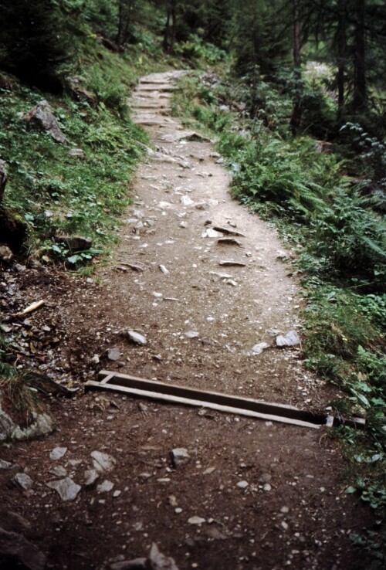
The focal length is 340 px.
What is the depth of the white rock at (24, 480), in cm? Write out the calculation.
Edge pixels: (16, 473), (30, 488)
True span ≈ 14.7 cm
Apparent span = √((30 − 16)² + (488 − 473)²) = 21 px
Distance = focal length × true span / apparent span = 340 × 14.7 / 21 = 238.0 cm
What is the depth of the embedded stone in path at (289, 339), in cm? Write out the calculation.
Edge pixels: (275, 339), (299, 339)
True span ≈ 30.3 cm
Apparent span = 299 − 275 = 24 px
Distance = focal length × true span / apparent span = 340 × 30.3 / 24 = 429.2 cm
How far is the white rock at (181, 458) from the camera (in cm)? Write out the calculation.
Edge pixels: (171, 458), (189, 453)
True span ≈ 15.2 cm
Apparent span = √((189 − 171)² + (458 − 453)²) = 19 px
Distance = focal length × true span / apparent span = 340 × 15.2 / 19 = 272.0 cm
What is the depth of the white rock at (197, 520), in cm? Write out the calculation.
Edge pixels: (187, 519), (205, 522)
True span ≈ 12.2 cm
Apparent span = √((205 − 187)² + (522 − 519)²) = 18 px
Distance = focal length × true span / apparent span = 340 × 12.2 / 18 = 230.4 cm
